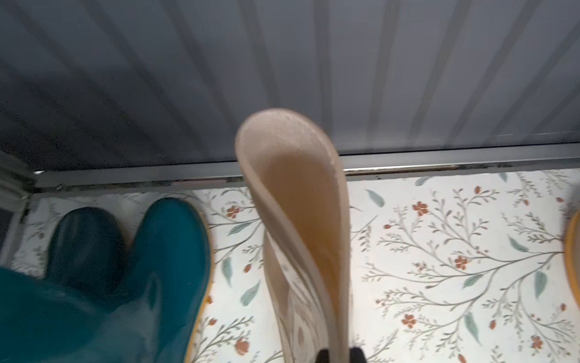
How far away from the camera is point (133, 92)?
0.335m

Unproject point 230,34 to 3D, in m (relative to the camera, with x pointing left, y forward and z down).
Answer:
(0.046, 0.265, -0.113)

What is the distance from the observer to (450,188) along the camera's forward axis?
1.195 ft

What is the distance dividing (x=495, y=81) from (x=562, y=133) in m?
0.175

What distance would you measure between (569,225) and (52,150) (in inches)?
25.48

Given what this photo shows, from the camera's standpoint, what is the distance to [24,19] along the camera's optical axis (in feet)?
0.879

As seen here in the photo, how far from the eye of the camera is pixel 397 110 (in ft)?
1.122

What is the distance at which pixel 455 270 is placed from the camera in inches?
12.86

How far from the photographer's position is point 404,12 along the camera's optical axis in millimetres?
234

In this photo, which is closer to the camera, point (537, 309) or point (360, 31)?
point (360, 31)

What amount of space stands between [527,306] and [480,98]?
0.741 ft

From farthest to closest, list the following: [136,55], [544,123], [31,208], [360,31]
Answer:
1. [31,208]
2. [544,123]
3. [136,55]
4. [360,31]

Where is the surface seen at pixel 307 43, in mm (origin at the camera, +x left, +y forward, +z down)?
(-18, 268, -112)

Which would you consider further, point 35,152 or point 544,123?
point 35,152

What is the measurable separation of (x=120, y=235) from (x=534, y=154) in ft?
1.751

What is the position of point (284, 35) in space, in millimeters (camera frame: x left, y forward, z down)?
(2, 262, -114)

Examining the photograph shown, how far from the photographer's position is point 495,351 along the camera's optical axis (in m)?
0.290

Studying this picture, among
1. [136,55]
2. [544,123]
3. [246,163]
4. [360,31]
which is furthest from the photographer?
[544,123]

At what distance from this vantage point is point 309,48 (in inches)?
10.70

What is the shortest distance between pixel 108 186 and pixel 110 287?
0.161 meters

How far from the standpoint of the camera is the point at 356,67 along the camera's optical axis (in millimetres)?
288

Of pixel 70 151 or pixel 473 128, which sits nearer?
pixel 473 128

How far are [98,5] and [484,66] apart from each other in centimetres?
33.1
